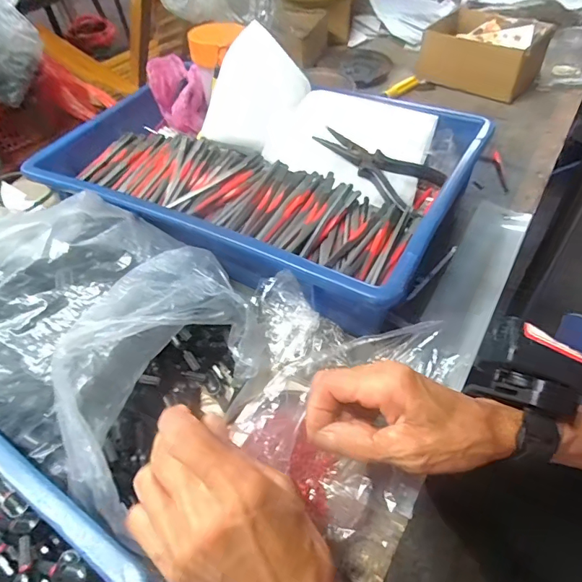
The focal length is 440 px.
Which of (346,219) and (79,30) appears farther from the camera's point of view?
(79,30)

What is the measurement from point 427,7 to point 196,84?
1.808 feet

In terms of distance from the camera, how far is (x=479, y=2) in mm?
850

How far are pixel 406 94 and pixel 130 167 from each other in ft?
1.36

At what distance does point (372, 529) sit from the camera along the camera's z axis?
28.9cm

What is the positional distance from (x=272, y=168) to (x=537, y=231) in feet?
3.17

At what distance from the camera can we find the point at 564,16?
0.61m

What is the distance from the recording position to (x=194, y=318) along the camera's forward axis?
0.32 m

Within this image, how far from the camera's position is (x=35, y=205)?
1.801 feet

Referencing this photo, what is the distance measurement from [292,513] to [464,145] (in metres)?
0.41

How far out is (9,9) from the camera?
0.70 meters

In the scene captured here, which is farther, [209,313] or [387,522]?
[209,313]

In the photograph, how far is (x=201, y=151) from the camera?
0.46m

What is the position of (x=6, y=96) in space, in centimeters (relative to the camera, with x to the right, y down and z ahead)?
(-45.7, -31.2, 70.9)

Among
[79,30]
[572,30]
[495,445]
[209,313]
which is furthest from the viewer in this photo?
[79,30]

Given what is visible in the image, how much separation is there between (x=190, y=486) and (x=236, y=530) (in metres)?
0.03

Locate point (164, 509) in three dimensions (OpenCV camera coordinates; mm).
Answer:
(-60, 103, 209)

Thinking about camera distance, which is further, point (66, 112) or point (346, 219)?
point (66, 112)

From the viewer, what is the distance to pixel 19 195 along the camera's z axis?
0.56 metres

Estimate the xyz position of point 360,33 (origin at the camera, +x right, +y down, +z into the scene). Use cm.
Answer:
(12.6, -46.4, 79.7)

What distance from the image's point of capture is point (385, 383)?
0.825 ft

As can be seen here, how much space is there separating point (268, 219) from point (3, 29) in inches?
23.92

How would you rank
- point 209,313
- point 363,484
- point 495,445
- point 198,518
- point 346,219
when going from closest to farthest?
point 198,518
point 495,445
point 363,484
point 209,313
point 346,219
